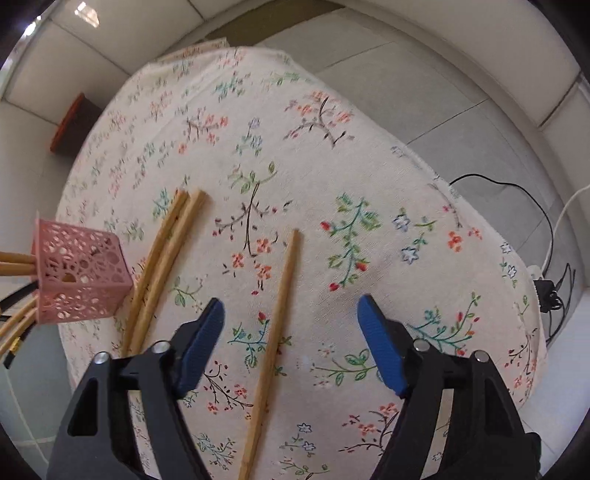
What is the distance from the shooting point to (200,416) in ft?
0.452

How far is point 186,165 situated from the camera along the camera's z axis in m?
0.173

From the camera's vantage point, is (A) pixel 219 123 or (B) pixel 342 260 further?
(A) pixel 219 123

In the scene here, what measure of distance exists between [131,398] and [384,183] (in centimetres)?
31.9

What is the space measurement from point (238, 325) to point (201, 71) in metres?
0.280

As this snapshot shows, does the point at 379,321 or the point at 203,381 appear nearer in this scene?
the point at 379,321

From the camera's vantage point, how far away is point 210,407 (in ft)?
0.448

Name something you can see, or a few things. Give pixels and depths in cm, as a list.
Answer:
- table (369, 155): 12.9 cm
- lone chopstick (275, 332): 13.0 cm

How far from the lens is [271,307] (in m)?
0.134

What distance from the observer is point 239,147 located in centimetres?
15.8

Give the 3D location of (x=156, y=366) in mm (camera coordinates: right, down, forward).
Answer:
(-48, 43, 61)

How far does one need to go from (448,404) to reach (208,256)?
0.637ft

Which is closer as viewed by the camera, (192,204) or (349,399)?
(349,399)

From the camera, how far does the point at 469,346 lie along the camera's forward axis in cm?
9.4

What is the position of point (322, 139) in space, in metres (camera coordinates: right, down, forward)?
(0.021, -0.070, 0.139)

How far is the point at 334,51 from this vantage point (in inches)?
17.97

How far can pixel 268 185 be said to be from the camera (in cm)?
14.6

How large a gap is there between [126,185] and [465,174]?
1.790 ft
